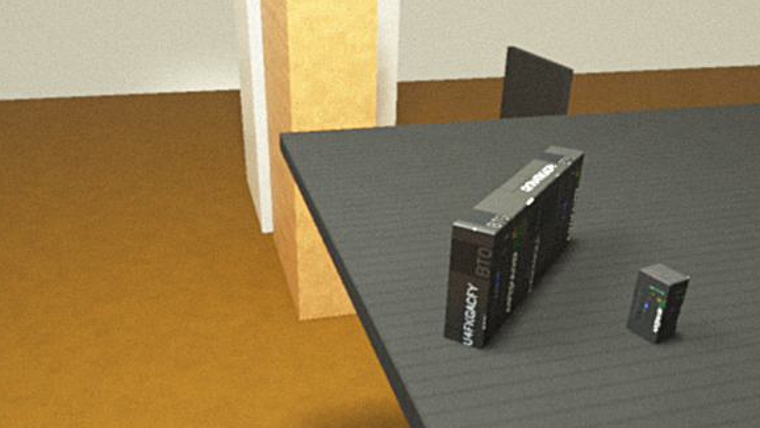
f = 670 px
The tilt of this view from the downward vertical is 67 deg.
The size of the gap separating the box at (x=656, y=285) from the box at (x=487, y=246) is 8.7 centimeters.
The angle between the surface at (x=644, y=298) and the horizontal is 90 deg.
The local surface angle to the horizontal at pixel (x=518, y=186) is 0 deg.
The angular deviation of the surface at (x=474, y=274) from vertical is 0 deg.
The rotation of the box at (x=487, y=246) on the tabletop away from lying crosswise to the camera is 59 deg.
